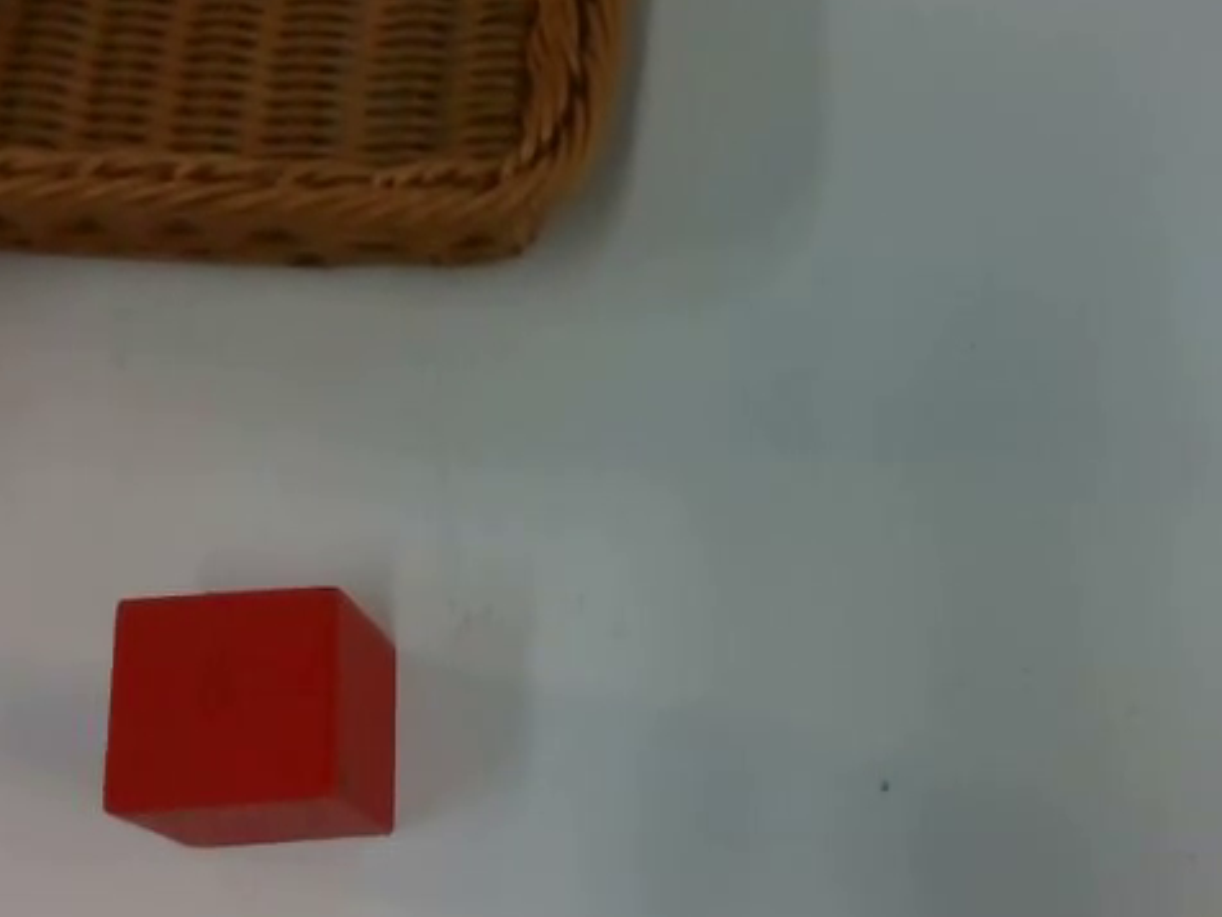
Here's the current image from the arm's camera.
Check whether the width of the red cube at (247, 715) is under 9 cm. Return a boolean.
true
